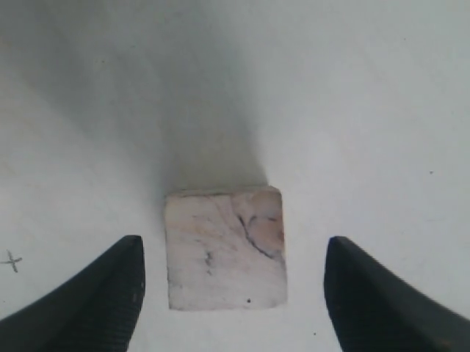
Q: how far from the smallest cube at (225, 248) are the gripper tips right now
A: 4 millimetres
